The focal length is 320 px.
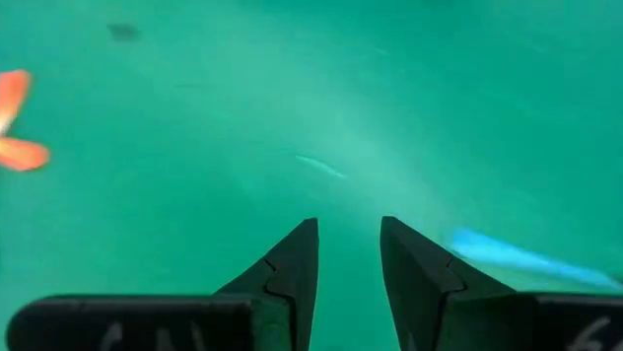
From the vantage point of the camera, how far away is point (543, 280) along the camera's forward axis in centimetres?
20.8

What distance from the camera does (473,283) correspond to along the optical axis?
63 mm

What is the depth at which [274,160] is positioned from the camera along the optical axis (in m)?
0.25

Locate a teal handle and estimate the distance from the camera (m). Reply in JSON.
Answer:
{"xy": [519, 256], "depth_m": 0.213}

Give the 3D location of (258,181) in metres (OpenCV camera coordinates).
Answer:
(-0.040, 0.005, 0.243)

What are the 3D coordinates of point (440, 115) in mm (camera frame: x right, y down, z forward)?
(97, -45, 239)

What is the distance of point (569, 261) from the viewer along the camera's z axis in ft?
0.69

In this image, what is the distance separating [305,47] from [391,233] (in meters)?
0.21

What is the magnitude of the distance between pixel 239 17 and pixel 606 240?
0.32 meters

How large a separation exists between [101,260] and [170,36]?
19.0cm

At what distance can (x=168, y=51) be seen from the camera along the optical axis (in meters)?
0.27

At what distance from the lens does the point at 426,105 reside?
0.24 m

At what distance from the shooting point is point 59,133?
0.26 meters

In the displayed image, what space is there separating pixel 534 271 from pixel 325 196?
0.492 ft

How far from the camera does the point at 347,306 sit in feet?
0.72
